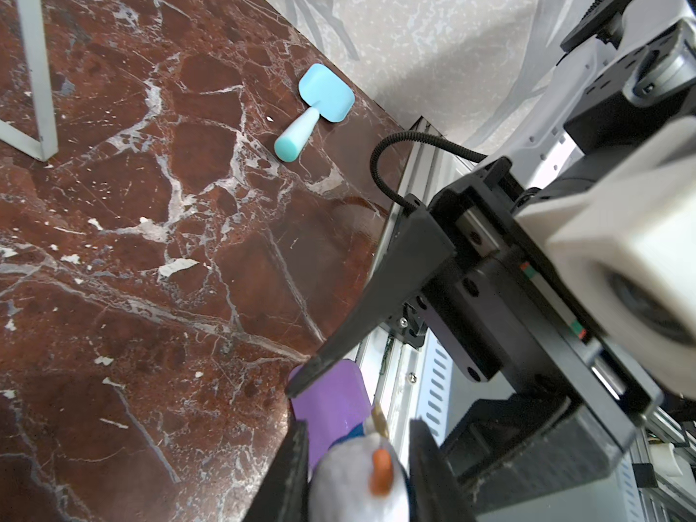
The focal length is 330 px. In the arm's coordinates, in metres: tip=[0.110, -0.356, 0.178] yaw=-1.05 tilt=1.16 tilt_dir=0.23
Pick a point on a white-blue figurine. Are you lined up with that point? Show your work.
White-blue figurine: at (358, 493)
Spot straight below the gripper: (212, 476)
Error right in the image ~ -0.012 m (as if seen from straight overhead; perspective puts the point's pixel right of the landing spot)
Error up in the image ~ -0.011 m
Image right, in the arm's axes = (cos(yaw), sin(yaw)) = (cos(-1.05), sin(-1.05)) = (0.498, -0.867)
Image up, in the arm's axes = (-sin(yaw), cos(yaw)) = (0.867, 0.498)
Move = error right * image right + error up * image up = -0.012 * (0.498, -0.867) + (-0.011) * (0.867, 0.498) = (-0.016, 0.005) m
New position = tip + move = (0.110, -0.356) + (-0.016, 0.005) = (0.094, -0.351) m
Length of the move = sqrt((-0.016)**2 + 0.005**2) = 0.017 m
Lined up (within 0.02 m)? 0.017 < 0.02, so yes
